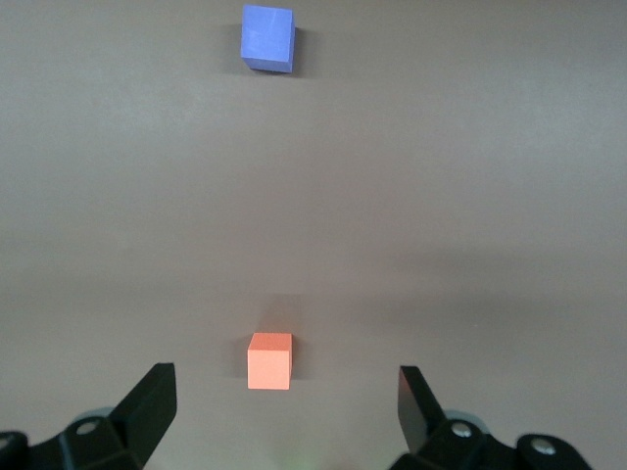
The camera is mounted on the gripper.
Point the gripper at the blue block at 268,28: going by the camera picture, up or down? up
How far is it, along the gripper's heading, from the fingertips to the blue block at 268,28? approx. 329 millimetres
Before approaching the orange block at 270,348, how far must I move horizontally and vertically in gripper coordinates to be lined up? 51 millimetres left; 146 millimetres down
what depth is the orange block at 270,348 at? approx. 550 millimetres
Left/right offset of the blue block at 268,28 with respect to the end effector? 43 millimetres left
